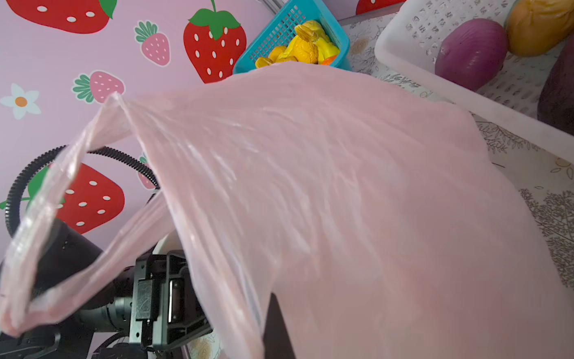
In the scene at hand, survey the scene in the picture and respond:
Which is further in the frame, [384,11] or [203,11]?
[203,11]

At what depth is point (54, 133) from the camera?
20.89 inches

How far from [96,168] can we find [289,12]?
1.862 feet

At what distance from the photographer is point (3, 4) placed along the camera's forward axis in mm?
436

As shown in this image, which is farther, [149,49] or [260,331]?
[149,49]

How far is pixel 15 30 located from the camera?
0.45 metres

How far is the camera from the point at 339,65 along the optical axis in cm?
40.2

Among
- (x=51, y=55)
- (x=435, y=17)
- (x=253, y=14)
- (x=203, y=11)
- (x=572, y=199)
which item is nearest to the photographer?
(x=572, y=199)

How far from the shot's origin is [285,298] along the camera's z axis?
122 mm

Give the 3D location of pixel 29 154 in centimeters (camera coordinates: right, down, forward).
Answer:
(-53.4, -4.8, 51.8)

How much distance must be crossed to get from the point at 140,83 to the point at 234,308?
0.66 meters

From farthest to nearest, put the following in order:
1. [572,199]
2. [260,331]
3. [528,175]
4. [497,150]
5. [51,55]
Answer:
[51,55] → [497,150] → [528,175] → [572,199] → [260,331]

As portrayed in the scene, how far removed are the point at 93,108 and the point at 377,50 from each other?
22.87 inches

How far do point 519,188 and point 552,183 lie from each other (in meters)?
0.02

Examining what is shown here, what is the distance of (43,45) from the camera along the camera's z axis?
483 millimetres

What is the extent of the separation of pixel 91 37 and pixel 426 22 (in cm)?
62.1

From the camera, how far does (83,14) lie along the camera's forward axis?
0.50m

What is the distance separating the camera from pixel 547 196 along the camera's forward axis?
27.0 centimetres

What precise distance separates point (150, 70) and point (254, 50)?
0.26 m

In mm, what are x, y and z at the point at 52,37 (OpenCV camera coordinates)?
(-472, -266, 487)

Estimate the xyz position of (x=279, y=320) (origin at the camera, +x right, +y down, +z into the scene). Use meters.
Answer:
(-0.003, 0.037, 0.083)

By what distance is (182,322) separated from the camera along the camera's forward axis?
20.7cm

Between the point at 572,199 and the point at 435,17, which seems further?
the point at 435,17
